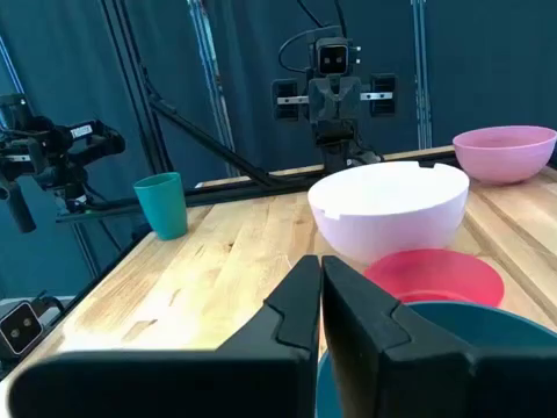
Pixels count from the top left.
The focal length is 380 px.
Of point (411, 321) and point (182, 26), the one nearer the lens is point (411, 321).
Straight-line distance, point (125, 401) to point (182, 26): one hundred ninety-one centimetres.
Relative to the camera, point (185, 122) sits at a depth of seventy-seven centimetres.
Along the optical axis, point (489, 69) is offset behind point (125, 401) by one hundred forty-seven centimetres.
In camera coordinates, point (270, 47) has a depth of one hundred sixty-six centimetres.
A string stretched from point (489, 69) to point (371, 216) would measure one hundred fifty centimetres.
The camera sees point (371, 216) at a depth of thirty-six centimetres.
